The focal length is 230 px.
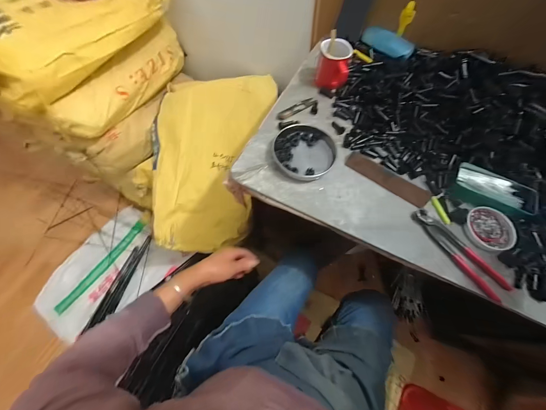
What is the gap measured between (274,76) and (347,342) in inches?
38.15

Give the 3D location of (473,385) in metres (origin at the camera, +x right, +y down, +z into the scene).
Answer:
(0.894, 0.802, 1.040)

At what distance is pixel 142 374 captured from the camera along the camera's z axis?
32.37 inches

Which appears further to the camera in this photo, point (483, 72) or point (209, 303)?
point (209, 303)

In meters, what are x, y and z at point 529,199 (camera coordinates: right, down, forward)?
(0.545, -0.011, 0.496)

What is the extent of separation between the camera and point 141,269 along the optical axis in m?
1.20

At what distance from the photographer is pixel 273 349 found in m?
0.48

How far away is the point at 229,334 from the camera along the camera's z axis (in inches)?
20.25

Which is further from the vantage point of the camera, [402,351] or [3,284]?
[3,284]

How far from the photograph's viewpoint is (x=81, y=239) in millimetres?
1317

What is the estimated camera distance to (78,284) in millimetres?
1151

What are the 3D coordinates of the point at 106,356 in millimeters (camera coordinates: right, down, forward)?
(-218, 198, 305)

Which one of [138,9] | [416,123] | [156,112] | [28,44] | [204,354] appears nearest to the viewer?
[204,354]

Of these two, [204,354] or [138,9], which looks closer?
[204,354]

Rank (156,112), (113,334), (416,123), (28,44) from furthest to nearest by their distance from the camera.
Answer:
(156,112)
(28,44)
(416,123)
(113,334)

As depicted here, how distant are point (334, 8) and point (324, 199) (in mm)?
617

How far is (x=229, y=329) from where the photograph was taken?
521 mm

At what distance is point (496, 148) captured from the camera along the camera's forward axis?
60.9cm

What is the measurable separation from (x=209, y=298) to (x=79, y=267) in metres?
0.77

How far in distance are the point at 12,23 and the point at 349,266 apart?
4.917 ft

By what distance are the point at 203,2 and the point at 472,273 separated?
1209 millimetres

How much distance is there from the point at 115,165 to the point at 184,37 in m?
0.64

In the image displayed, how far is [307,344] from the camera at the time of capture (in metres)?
0.61
